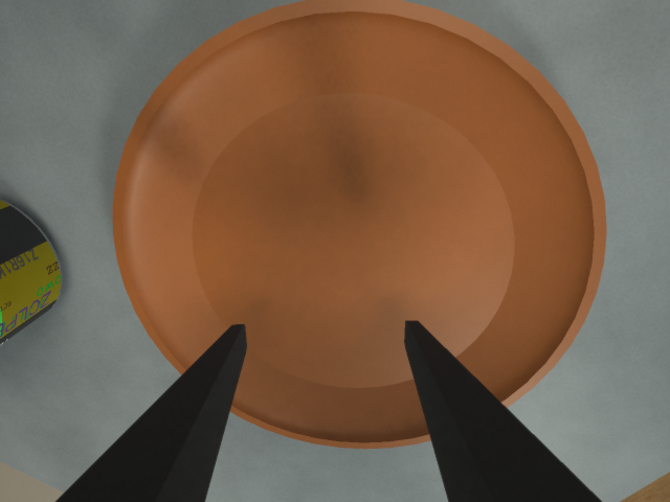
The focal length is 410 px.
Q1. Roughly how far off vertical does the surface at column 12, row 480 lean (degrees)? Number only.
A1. 0

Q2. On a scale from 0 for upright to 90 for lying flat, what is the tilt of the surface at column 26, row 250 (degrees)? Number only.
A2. 0

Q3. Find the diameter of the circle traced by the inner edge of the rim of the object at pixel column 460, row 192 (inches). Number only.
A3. 5.8

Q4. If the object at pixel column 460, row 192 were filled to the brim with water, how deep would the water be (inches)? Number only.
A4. 0.4

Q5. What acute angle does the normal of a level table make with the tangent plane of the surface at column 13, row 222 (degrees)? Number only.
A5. 0

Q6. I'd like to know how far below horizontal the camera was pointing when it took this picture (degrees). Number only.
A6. 65

